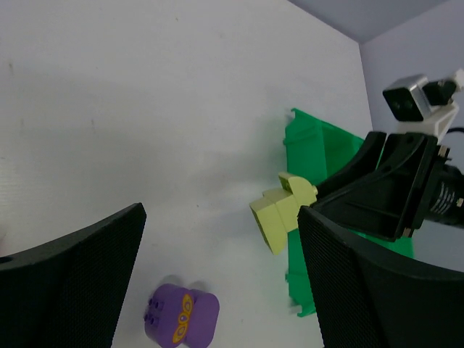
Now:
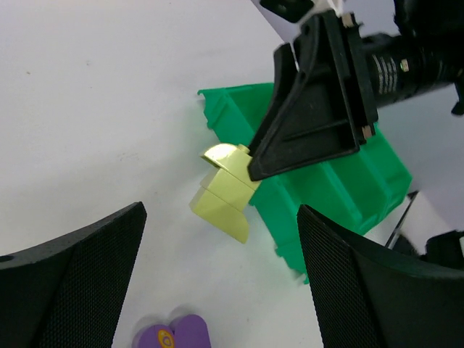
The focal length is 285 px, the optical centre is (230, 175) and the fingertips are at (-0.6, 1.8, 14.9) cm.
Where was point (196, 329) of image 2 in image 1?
[212, 307]
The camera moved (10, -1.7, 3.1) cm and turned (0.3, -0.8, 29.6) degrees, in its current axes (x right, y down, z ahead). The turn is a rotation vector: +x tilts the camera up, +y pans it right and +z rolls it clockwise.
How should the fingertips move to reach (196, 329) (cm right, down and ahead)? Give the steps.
Match in image 1: (212, 307)
Lens distortion: small
Without the rotation = (212, 307) rotated by (-0.3, 0.8, -29.6) degrees = (284, 299)
Disparity in x = 284 - 196 = 88 px
Pixels from centre = 284 - 230 = 54 px
Depth = (focal length * move right - pixels from centre * move ahead) / disparity = (285 * 10 - 54 * 3.1) / 88 = (2850 - 167.4) / 88 = 2682.6 / 88 = 30.5 cm
Right of the camera = (x - centre x) * depth / focal length = (196 - 230) * 30.5 / 285 = -3.6 cm
Down from the camera = (y - centre y) * depth / focal length = (329 - 175) * 30.5 / 285 = 16.5 cm
From the fingertips = (right, down, depth) - fingertips = (-3.6, 16.5, 30.5) - (-0.6, 1.8, 14.9) = (-3.0, 14.7, 15.6) cm
Would closing now pinch that exact spot? no
